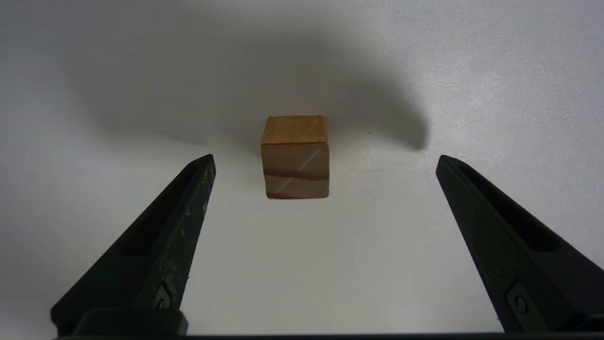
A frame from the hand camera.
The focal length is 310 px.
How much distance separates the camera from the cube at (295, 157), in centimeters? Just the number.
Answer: 11.3
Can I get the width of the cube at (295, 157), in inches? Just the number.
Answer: 1.0
